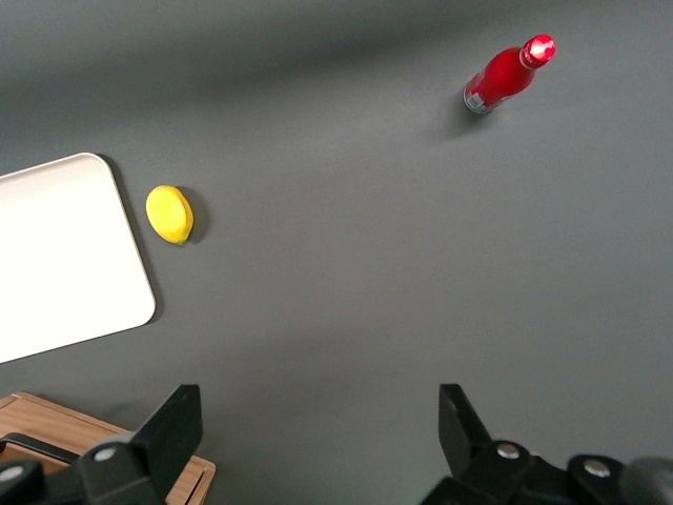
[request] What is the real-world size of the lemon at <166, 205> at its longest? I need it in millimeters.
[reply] 83
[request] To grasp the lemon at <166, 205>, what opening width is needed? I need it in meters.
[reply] 0.059
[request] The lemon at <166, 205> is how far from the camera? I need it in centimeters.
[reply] 57.0
